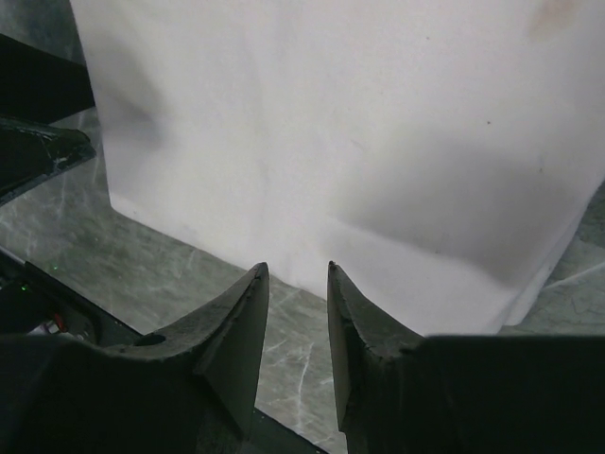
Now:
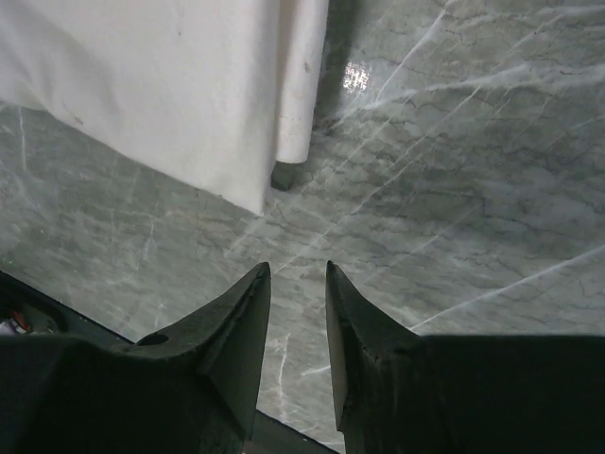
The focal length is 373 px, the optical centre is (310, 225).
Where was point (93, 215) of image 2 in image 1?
[146, 226]
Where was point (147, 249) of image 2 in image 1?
[192, 259]
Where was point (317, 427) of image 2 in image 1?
[331, 438]
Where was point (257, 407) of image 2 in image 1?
[272, 415]
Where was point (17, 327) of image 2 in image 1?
[50, 328]
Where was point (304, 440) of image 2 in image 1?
[317, 452]
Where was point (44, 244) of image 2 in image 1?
[96, 251]
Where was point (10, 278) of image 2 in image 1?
[56, 282]
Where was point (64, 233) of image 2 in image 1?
[117, 241]
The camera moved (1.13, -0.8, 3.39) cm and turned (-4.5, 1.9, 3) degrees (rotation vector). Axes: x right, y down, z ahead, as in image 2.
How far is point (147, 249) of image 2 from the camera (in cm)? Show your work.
In image 1: (192, 259)
Lens distortion: small
With the camera's turn undone = (192, 259) rotated by (4.5, -1.9, -3) degrees = (180, 236)
Shift in x = 180 - 147 = 33 px
Pixels from centre = 180 - 310 = -130 px
Depth = (focal length · move right - pixels from centre · move ahead) / shift = (373 · 1.13 - (-130) · 3.39) / 33 = (421.49 - (-440.7)) / 33 = 862.19 / 33 = 26.1 cm
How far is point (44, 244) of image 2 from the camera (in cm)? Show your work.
In image 1: (96, 251)
Lens distortion: small
With the camera's turn undone = (96, 251) rotated by (4.5, -1.9, -3) degrees = (81, 234)
Shift in x = 81 - 44 = 37 px
Pixels from centre = 81 - 310 = -229 px
Depth = (focal length · move right - pixels from centre · move ahead) / shift = (373 · 1.13 - (-229) · 3.39) / 37 = (421.49 - (-776.31)) / 37 = 1197.8 / 37 = 32.4 cm
